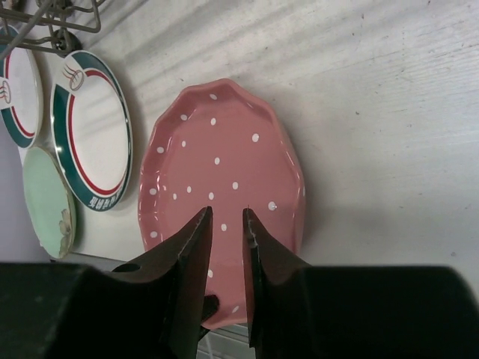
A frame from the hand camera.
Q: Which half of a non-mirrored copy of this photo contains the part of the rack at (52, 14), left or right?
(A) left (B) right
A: (A) left
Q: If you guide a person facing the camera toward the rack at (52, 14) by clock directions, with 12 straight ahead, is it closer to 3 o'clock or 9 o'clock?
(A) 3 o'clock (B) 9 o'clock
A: (A) 3 o'clock
